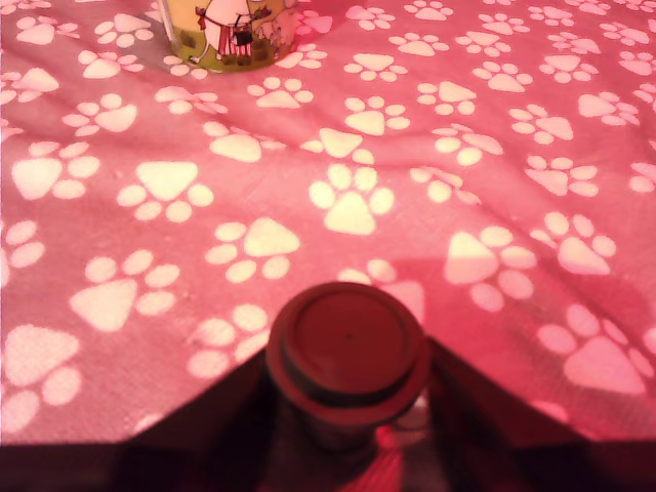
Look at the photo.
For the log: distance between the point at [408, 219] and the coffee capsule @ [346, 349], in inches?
3.5 inches
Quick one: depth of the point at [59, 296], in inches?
5.9 inches
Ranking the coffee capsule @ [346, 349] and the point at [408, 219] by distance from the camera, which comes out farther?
the point at [408, 219]
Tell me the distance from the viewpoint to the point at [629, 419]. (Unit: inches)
5.1 inches
